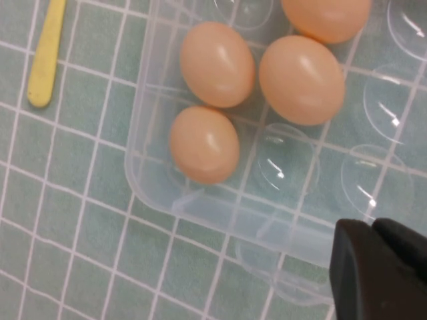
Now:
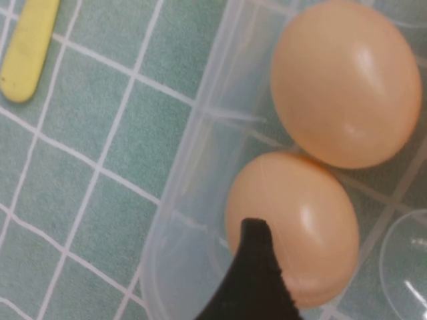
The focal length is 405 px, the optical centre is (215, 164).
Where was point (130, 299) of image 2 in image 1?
[130, 218]
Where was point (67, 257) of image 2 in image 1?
[86, 201]
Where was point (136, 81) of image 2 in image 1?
[112, 81]
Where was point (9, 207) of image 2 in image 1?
[43, 177]
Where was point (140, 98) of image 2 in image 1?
[116, 91]
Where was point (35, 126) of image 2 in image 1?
[54, 120]
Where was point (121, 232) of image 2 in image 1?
[117, 177]
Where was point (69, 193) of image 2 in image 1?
[81, 160]
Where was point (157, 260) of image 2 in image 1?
[142, 190]
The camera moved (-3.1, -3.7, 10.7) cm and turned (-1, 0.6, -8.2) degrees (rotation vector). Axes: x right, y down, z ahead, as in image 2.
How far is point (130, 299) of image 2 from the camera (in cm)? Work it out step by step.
Match in image 1: (130, 218)
Lens distortion: small
Corrected for the turn = (130, 218) rotated by (1, -0.6, 8.2) degrees = (119, 198)
Shift in y = 198 - 299 = -101 px
Pixels from centre = 198 - 164 = 34 px
Depth = (focal length * move down - pixels from centre * move ahead) / shift = (405 * (-3.7) - 34 * 10.7) / (-101) = (-1498.5 - 363.8) / (-101) = -1862.3 / (-101) = 18.4 cm
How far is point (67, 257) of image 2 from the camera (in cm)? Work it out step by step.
Match in image 1: (86, 201)
Lens distortion: small
Corrected for the turn = (86, 201) rotated by (1, -0.6, 8.2) degrees = (78, 175)
Shift in y = 175 - 257 = -82 px
Pixels from centre = 175 - 164 = 11 px
Depth = (focal length * move down - pixels from centre * move ahead) / shift = (405 * (-3.7) - 11 * 10.7) / (-82) = (-1498.5 - 117.7) / (-82) = -1616.2 / (-82) = 19.7 cm
